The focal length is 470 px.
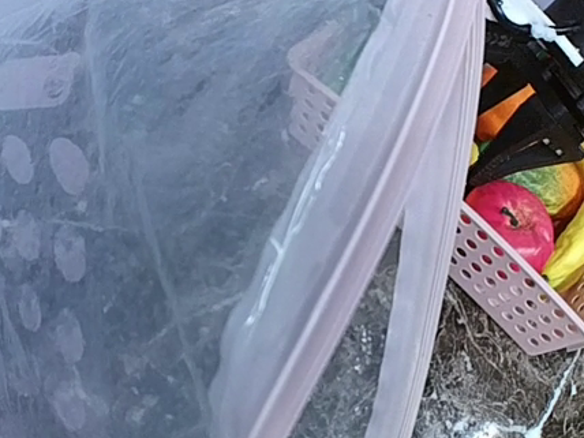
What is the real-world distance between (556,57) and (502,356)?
21.8 centimetres

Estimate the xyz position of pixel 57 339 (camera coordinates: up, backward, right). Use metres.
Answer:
(-0.088, -0.306, -0.171)

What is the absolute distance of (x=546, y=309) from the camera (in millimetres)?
273

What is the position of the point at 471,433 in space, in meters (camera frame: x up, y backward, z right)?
(-0.150, -0.296, 0.133)

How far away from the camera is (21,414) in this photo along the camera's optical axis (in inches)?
10.10

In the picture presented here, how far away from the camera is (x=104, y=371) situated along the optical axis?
305 millimetres

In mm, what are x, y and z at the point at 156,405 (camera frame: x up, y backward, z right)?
(-131, -300, -93)

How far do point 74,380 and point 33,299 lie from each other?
0.073m

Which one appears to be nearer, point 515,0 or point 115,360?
point 515,0

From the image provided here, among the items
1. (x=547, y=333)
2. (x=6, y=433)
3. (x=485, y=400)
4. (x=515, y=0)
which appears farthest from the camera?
(x=485, y=400)

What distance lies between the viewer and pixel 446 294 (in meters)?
0.341

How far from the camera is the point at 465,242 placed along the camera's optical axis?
0.976ft

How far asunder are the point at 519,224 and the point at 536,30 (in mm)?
139

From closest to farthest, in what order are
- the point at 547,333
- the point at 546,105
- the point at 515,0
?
the point at 515,0 → the point at 546,105 → the point at 547,333

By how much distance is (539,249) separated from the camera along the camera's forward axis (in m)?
0.290

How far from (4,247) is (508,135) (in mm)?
367

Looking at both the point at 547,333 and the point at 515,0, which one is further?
the point at 547,333

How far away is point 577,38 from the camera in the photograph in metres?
0.213

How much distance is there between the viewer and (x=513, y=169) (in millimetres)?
276

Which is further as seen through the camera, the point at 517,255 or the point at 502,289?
the point at 502,289

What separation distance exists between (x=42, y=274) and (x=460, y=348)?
0.322 meters

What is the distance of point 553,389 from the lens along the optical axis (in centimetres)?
31.9

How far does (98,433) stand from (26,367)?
7.1cm
